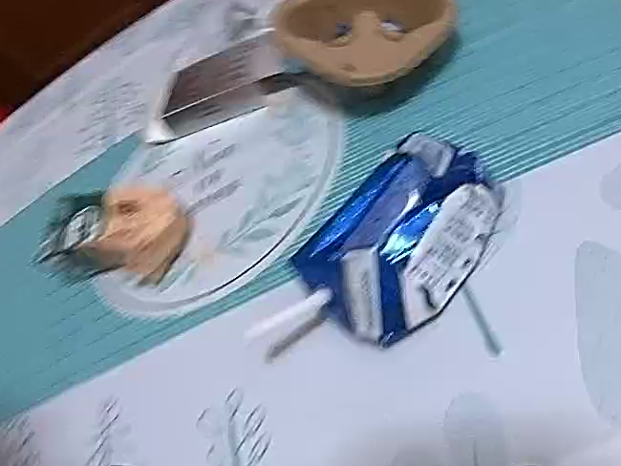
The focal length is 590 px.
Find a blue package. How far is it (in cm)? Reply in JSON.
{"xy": [408, 236], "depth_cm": 25.4}
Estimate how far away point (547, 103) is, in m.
0.289
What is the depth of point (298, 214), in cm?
32.9
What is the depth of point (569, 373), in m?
0.221
